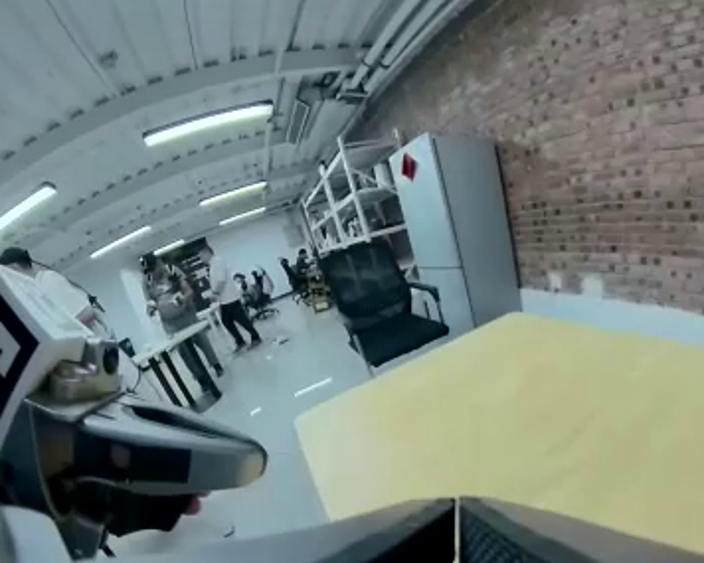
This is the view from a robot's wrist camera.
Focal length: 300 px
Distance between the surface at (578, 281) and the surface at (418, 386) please Somewhere around 1.59 metres.
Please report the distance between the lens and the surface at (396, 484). About 0.29 metres from the camera.
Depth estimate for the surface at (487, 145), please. Estimated at 1.78 metres.
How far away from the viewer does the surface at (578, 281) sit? It's about 1.47 metres away.
